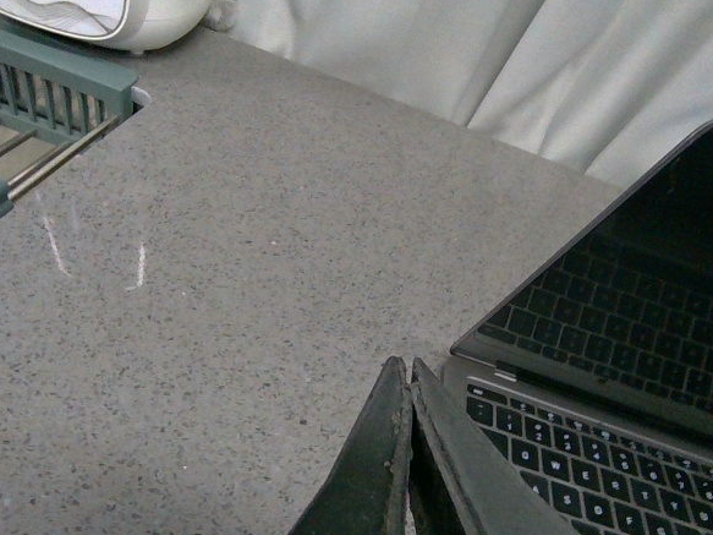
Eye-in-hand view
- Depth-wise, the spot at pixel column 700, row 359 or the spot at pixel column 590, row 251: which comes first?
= spot at pixel column 590, row 251
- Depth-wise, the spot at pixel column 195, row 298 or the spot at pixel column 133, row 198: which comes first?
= spot at pixel column 195, row 298
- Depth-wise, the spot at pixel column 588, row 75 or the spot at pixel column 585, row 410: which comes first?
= spot at pixel column 585, row 410
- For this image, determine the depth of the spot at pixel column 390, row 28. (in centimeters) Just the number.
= 54.9
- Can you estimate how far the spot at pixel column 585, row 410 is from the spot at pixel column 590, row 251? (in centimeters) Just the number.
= 16.9
